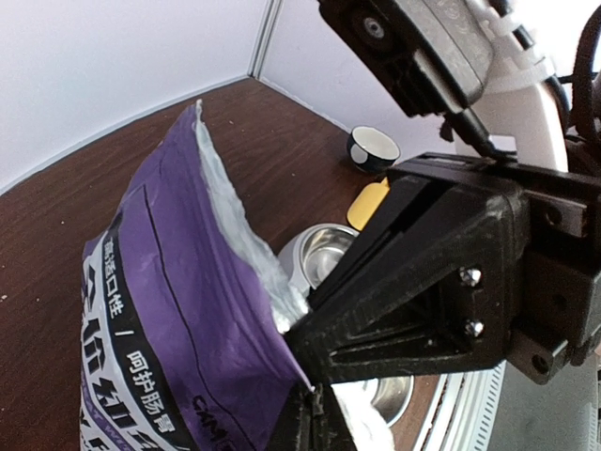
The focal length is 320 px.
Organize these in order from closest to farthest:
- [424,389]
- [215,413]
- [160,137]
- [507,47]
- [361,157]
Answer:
1. [507,47]
2. [215,413]
3. [424,389]
4. [160,137]
5. [361,157]

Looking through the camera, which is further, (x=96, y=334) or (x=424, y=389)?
(x=424, y=389)

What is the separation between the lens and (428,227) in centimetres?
8.4

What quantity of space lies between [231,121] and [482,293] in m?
0.632

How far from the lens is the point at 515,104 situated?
0.079 metres

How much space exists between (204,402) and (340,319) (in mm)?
59

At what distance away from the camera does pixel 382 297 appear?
0.274ft

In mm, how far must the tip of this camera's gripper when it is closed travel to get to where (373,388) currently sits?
292

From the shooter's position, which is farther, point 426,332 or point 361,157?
point 361,157

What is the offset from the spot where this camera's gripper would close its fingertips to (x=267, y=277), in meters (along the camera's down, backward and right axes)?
(-0.040, -0.001, -0.014)

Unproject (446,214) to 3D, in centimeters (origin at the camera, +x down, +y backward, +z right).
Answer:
(-0.6, -8.2, 3.8)

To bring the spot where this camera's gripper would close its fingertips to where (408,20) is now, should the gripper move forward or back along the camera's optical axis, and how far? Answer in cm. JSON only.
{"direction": "back", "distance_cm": 3.2}

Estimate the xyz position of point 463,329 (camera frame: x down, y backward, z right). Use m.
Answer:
(0.031, -0.092, 0.051)

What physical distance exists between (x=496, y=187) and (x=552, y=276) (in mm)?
34

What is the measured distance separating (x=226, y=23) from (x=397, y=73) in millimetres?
712

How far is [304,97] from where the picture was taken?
806 mm

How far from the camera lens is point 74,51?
34.7cm

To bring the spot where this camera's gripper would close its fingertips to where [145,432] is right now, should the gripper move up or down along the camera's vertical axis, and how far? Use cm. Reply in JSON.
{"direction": "down", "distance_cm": 2.9}

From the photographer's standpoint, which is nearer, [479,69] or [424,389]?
[479,69]

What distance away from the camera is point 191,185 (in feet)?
0.344

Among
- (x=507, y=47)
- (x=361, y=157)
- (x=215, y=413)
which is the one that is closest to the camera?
(x=507, y=47)

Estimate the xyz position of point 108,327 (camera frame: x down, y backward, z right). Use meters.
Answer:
(0.038, -0.110, -0.083)

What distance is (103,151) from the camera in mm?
463

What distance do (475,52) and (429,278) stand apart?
0.062m

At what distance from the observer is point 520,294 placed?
8.7cm

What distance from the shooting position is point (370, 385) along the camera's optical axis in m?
0.345

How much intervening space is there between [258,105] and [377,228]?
67.8 cm
